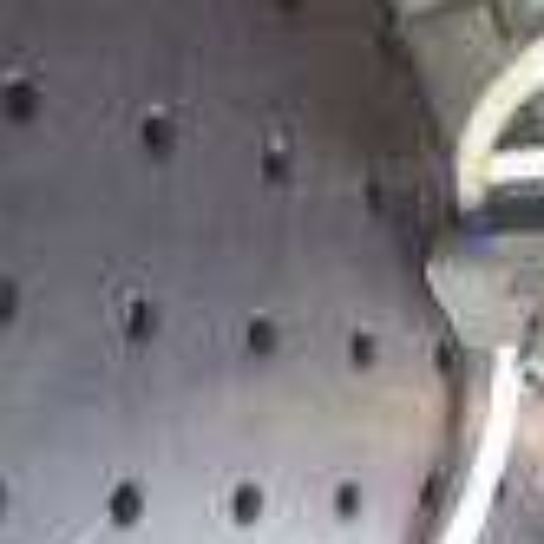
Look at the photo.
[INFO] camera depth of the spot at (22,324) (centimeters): 10.6
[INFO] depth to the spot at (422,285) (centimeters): 15.0
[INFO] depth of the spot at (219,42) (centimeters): 12.2
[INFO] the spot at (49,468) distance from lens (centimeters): 10.9
